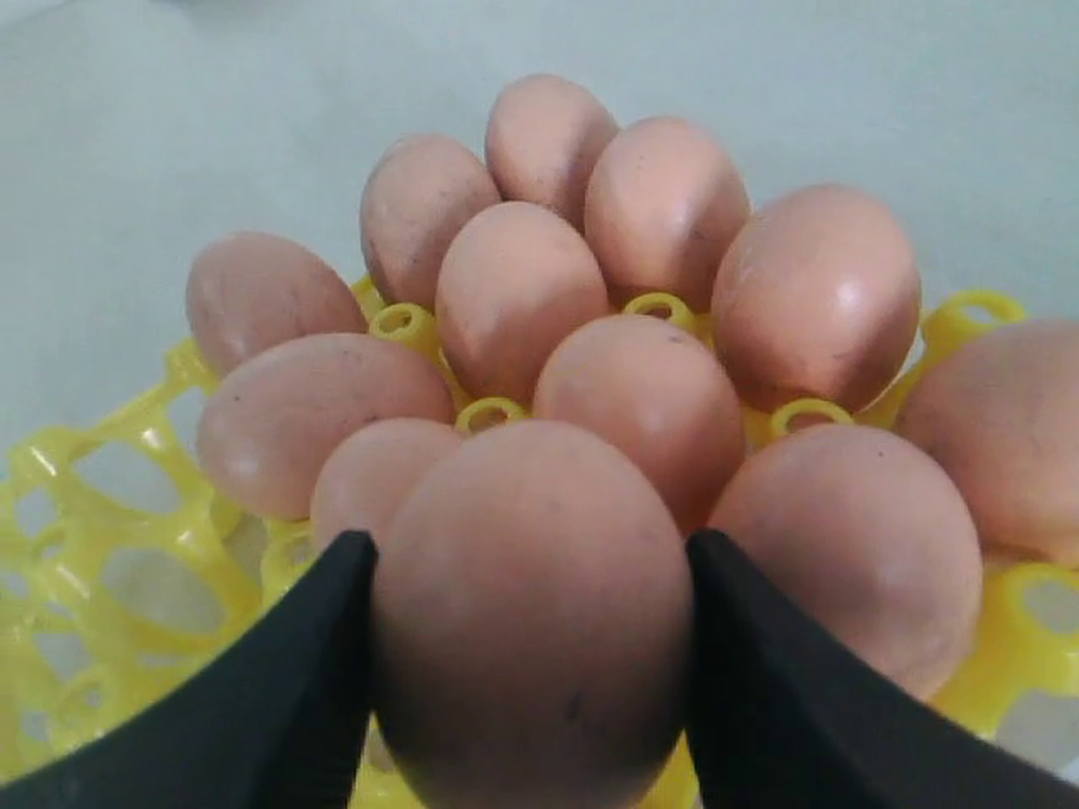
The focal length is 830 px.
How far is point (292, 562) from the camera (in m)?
0.177
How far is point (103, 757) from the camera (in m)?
0.066
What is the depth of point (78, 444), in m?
0.235
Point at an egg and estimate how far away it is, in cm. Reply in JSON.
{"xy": [531, 607], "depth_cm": 8.9}
